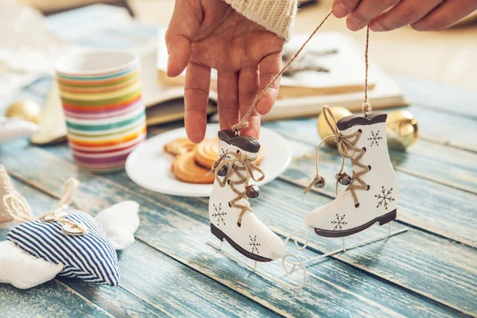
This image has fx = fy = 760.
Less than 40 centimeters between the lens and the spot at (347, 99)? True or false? False.
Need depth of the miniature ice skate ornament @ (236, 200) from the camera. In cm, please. 54.9 centimeters.
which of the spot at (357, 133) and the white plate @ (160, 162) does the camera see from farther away The white plate @ (160, 162).
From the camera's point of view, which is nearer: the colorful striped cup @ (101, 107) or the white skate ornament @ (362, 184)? The white skate ornament.
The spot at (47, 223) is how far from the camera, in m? 0.563 meters.
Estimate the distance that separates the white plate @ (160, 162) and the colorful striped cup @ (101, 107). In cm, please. 7.5 centimeters.
